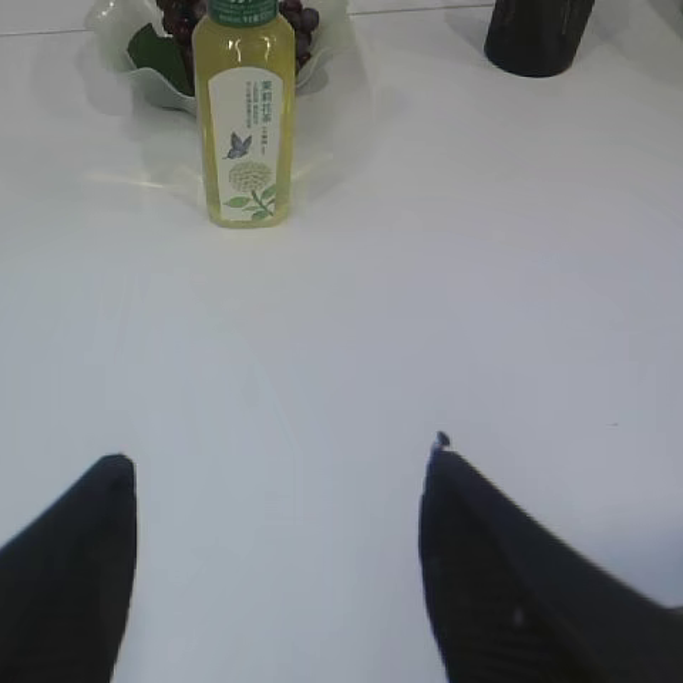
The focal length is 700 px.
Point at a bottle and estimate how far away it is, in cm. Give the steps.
Position in the image: (246, 123)
Opposite edges: (198, 114), (293, 114)
Size in pixels = 293 − 198 = 95 px
True size ≈ 5.9 cm
Distance = focal length × true size ÷ size in pixels = 700 × 5.9 ÷ 95 = 43.5 cm
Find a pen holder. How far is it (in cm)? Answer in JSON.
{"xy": [539, 37], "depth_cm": 60.1}
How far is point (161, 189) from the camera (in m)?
0.526
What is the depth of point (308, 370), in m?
0.422
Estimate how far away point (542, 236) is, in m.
0.496
